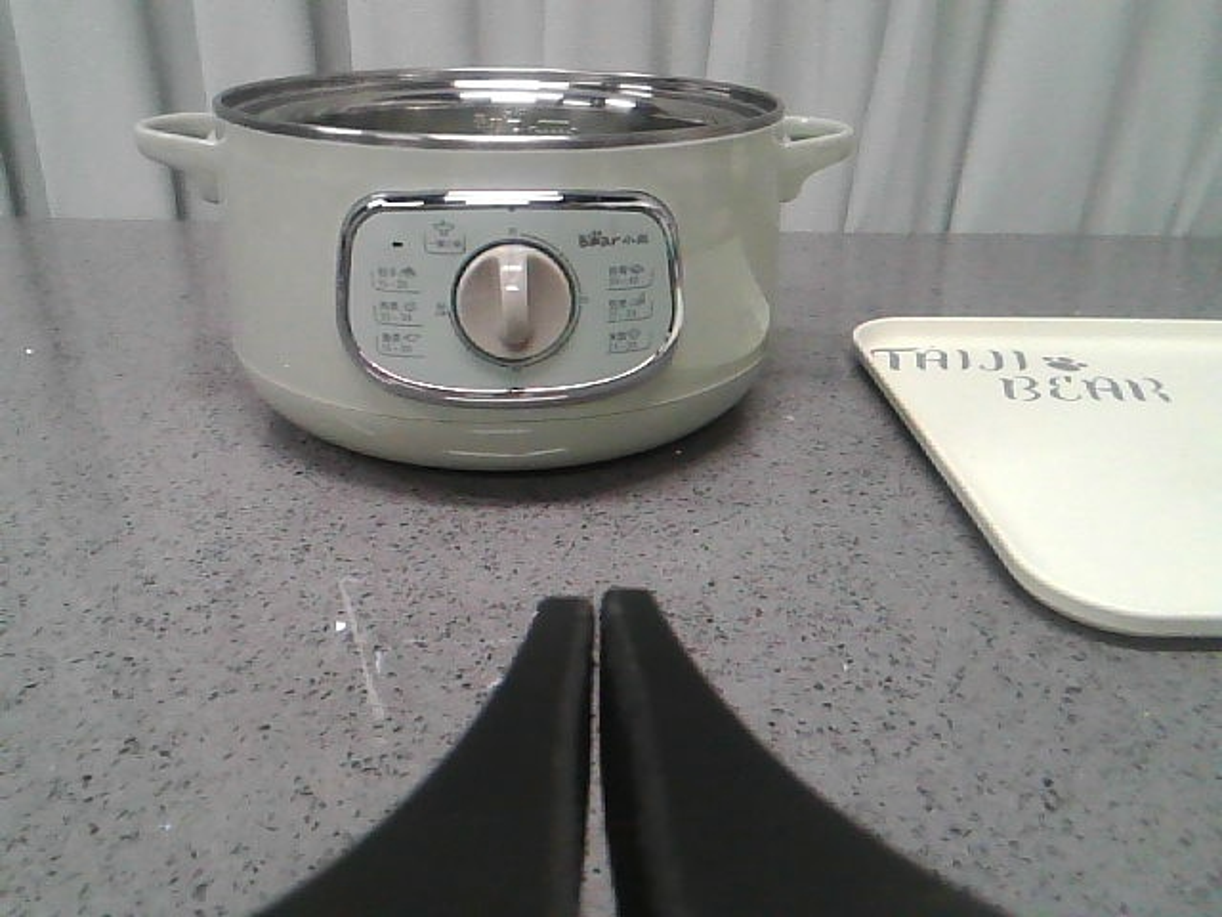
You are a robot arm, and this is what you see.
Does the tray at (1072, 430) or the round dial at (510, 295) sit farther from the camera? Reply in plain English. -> The tray is more distant.
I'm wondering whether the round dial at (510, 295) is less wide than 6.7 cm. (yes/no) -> yes
